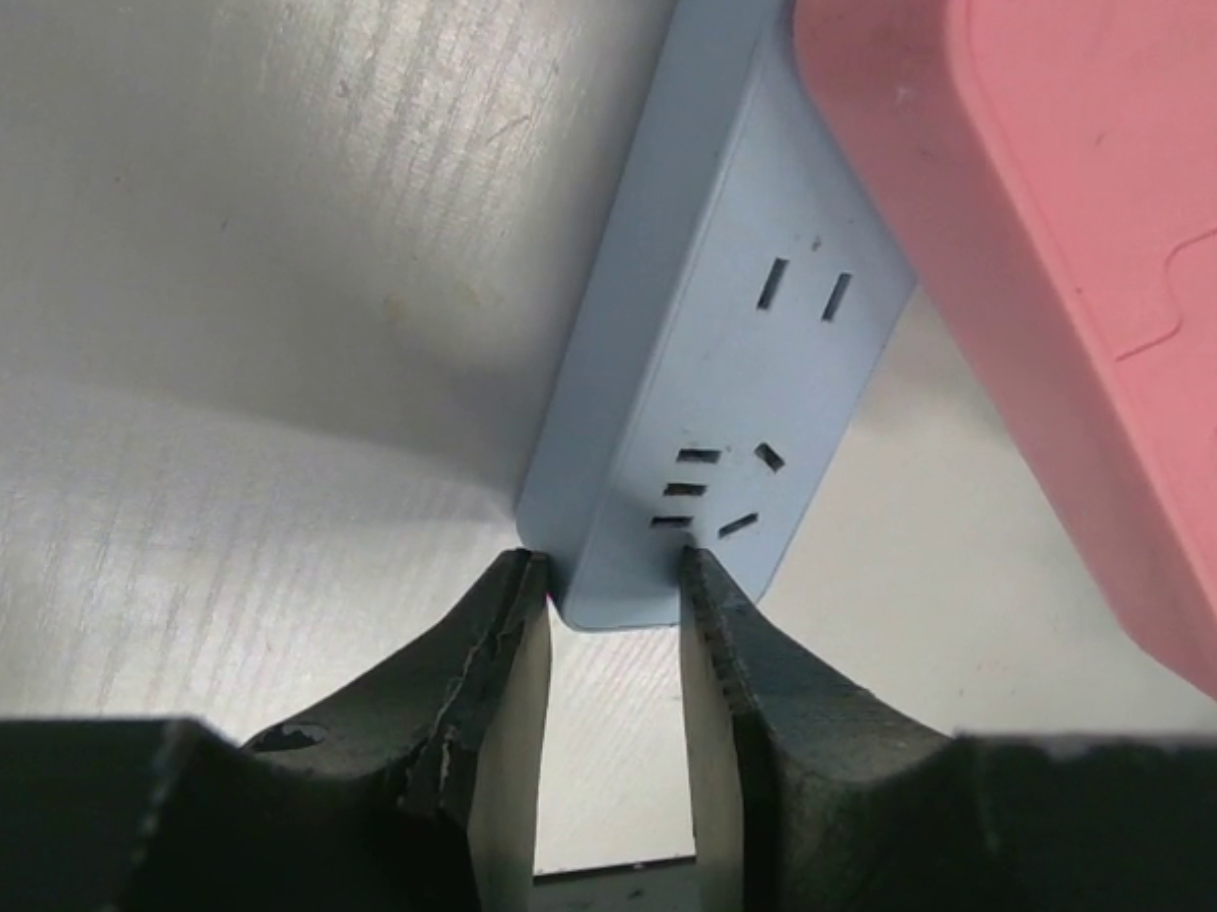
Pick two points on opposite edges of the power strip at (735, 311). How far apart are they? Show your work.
True span ≈ 4.7 cm
Edge pixels: (595, 267), (878, 357)
Apparent span = √((878 − 595)² + (357 − 267)²) = 297 px
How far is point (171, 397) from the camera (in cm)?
12.5
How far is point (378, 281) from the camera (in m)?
0.129
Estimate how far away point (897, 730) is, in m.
0.074
